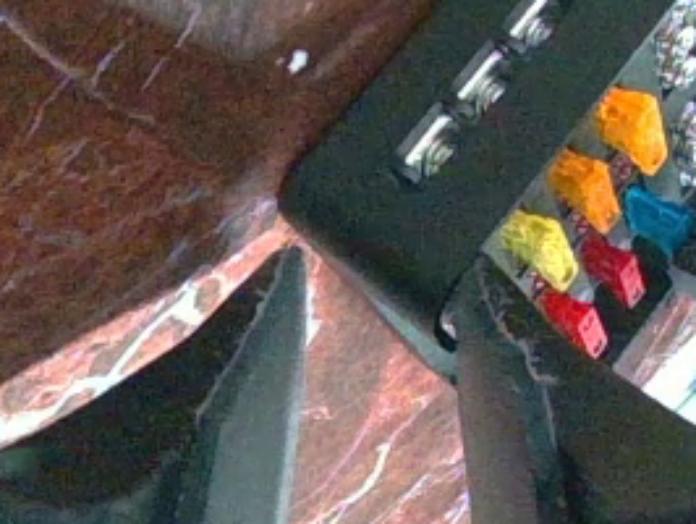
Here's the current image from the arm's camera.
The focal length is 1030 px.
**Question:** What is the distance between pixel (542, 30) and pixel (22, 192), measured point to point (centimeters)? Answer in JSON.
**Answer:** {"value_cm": 7.6}

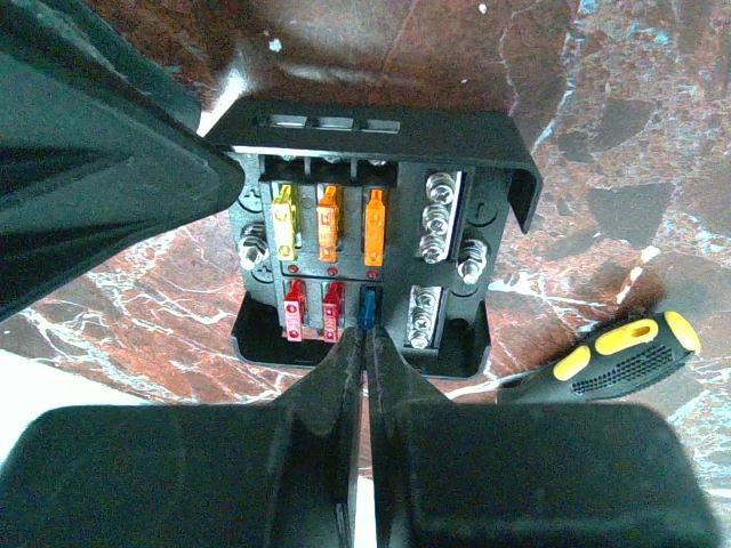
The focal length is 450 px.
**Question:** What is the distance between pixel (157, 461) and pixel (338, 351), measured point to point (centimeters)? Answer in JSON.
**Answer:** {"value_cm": 8.4}

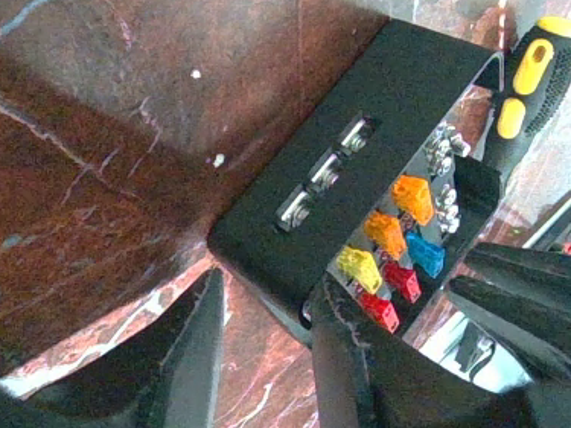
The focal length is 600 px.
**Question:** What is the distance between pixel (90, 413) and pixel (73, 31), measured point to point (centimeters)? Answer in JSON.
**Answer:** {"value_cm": 6.5}

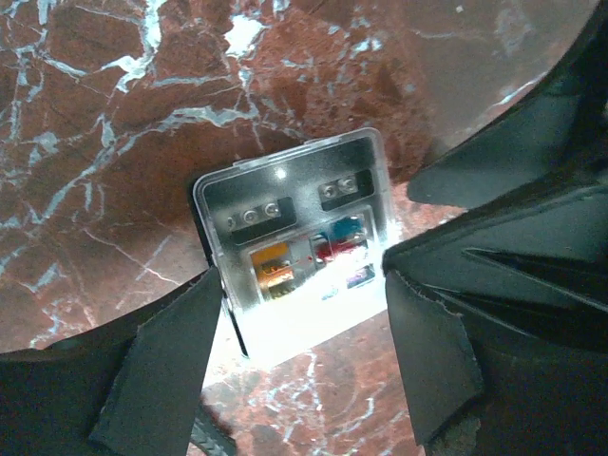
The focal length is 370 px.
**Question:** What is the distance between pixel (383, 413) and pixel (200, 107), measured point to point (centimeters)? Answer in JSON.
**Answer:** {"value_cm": 22.4}

